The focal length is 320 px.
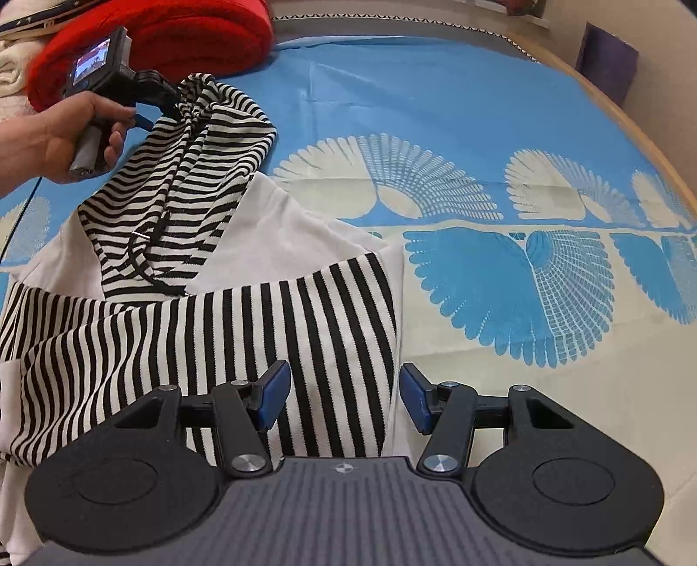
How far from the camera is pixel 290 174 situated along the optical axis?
1.167ft

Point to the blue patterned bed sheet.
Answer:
(435, 109)

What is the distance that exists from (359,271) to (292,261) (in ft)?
0.197

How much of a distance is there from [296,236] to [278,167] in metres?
0.124

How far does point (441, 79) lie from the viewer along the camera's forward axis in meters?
0.513

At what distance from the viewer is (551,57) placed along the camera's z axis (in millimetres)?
673

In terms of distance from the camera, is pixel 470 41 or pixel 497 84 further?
pixel 470 41

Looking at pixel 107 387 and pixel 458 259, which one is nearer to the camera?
pixel 107 387

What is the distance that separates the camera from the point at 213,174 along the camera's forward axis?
13.47 inches

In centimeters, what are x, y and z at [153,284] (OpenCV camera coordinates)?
(-17.8, -0.8, 26.3)

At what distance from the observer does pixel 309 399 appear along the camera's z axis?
219 mm

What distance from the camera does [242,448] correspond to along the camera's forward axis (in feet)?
0.205

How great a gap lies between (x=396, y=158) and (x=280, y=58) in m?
0.442

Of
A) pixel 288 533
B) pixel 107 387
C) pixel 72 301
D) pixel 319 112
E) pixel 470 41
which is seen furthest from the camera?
pixel 470 41

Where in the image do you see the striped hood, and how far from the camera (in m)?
(196, 144), 0.359 m

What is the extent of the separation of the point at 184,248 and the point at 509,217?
13.82 inches

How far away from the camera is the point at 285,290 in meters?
0.262

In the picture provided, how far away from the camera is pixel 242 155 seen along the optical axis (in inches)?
14.03

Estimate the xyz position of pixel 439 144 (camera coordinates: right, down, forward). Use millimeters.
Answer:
(125, -201, 395)
